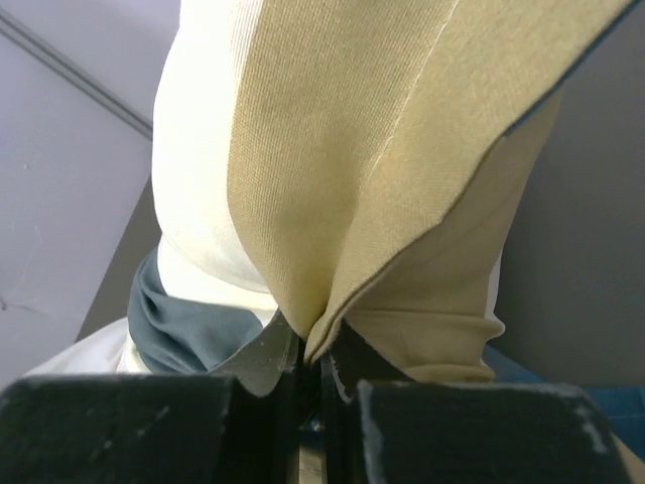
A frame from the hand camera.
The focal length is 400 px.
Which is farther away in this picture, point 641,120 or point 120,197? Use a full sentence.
Seen from the camera, of point 641,120 and point 120,197 the further one is point 120,197.
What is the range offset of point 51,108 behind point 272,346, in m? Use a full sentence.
The camera's distance to point 51,108 is greater than its distance to point 272,346 by 0.703 meters.
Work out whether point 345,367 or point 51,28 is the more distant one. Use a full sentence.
Comparing point 345,367 with point 51,28, the object at greater depth is point 51,28.
